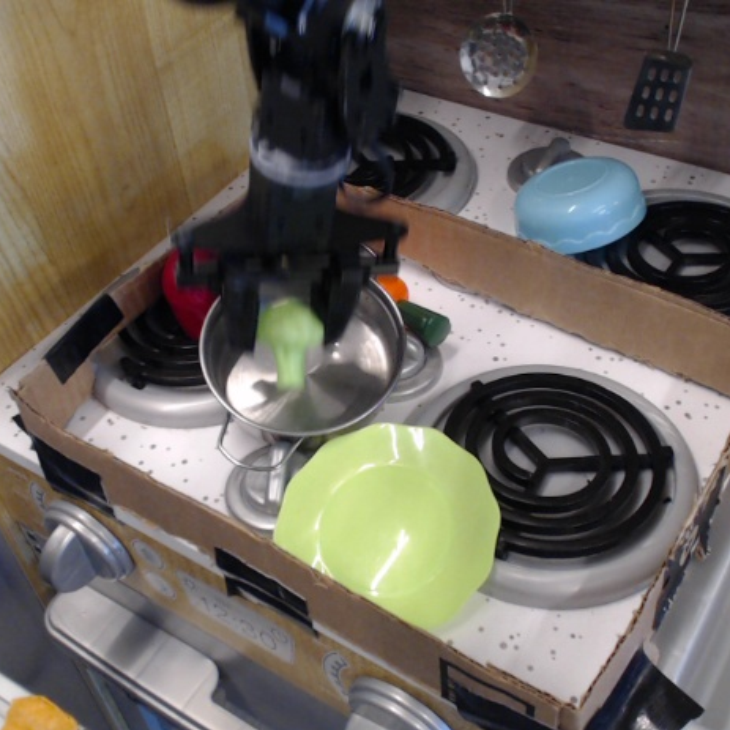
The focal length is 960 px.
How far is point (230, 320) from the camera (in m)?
0.430
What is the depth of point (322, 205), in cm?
39.1
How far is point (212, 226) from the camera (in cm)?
41.1
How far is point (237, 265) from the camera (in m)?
0.415
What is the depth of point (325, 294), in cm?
45.0
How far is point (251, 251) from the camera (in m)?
0.405
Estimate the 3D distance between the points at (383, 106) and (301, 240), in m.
0.068
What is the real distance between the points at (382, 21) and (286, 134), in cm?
5.8
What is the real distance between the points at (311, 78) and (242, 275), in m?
0.096
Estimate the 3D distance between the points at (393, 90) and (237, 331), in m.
0.133
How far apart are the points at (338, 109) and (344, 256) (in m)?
0.085
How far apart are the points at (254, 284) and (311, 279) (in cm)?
2.8
